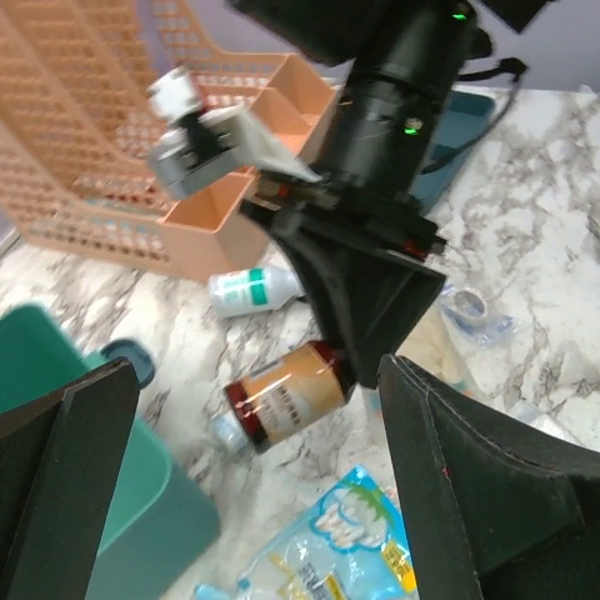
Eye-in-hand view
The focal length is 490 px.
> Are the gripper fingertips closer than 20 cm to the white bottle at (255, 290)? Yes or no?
no
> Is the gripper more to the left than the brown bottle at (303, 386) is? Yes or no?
yes
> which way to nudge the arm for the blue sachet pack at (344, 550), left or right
right
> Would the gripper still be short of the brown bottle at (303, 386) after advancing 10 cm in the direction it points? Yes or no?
no
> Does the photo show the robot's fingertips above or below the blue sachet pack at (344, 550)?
above
